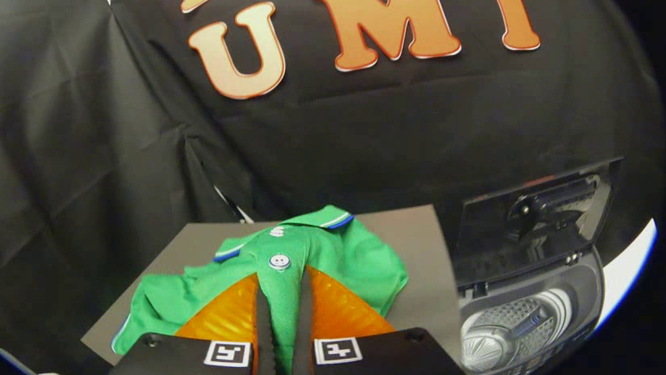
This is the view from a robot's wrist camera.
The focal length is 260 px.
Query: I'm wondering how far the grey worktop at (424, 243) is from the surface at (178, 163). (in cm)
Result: 83.0 cm.
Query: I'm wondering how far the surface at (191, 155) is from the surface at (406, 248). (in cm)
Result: 83.8 cm.
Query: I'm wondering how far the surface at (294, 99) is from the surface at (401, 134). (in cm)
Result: 35.8 cm.
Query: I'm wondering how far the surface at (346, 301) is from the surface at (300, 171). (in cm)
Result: 82.3 cm.
